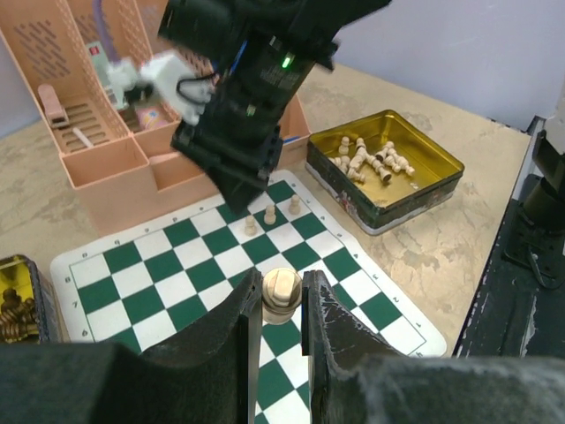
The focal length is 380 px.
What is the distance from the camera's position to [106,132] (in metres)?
0.617

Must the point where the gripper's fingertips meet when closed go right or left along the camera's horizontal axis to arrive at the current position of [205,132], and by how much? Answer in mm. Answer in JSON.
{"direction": "left", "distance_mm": 73}

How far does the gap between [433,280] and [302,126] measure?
301 mm

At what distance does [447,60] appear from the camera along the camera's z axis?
73.3cm

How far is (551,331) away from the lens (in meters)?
0.404

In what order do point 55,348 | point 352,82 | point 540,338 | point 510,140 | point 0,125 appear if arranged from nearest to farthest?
point 55,348 < point 540,338 < point 0,125 < point 510,140 < point 352,82

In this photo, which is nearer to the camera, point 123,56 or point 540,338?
point 540,338

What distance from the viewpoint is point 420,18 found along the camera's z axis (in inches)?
28.24

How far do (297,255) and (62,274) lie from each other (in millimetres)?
272

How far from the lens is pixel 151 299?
1.404ft

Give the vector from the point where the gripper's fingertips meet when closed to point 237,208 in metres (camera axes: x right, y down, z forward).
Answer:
(-0.053, -0.030, 0.286)

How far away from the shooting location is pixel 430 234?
0.507 metres

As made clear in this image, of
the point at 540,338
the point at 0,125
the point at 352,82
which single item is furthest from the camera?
the point at 352,82

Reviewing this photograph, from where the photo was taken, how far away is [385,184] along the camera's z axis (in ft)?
1.856

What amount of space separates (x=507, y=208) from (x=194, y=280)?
456 mm

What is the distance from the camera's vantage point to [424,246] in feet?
1.614

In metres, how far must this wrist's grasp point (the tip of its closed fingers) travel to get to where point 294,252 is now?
0.331

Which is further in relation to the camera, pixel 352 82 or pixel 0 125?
pixel 352 82

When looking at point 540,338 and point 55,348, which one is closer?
point 55,348

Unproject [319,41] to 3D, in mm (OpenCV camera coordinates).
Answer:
(28, -127, 282)

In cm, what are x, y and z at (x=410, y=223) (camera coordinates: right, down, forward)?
(17.9, 1.5, 51.9)

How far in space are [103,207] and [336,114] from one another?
1.393ft

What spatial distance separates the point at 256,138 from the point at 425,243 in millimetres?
278

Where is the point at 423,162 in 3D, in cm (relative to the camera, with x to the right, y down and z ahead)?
(22.6, -8.0, 59.4)

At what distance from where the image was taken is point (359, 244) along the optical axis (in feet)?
1.613

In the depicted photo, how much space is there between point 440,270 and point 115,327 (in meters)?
0.381

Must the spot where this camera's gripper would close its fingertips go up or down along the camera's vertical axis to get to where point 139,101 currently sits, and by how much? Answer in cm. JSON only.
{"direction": "up", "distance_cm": 12.9}
